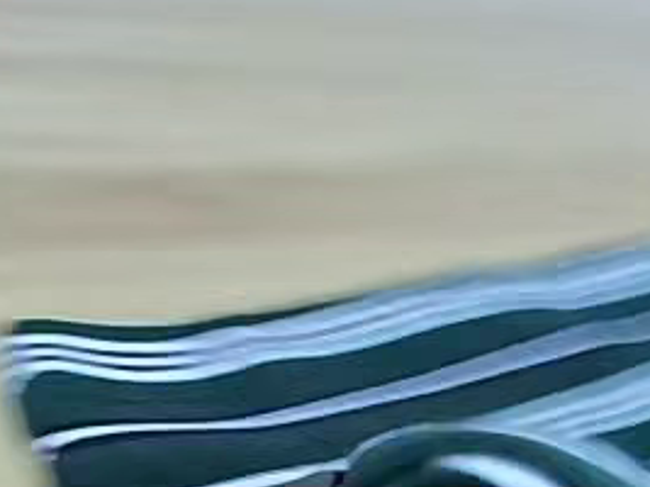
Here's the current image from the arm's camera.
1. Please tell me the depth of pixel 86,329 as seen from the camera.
~160 mm.
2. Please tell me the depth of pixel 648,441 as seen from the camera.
~160 mm.
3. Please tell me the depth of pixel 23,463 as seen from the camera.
~134 mm.
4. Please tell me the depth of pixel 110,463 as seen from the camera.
~130 mm.
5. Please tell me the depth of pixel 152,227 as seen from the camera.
~204 mm.
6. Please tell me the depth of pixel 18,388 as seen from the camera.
~147 mm.
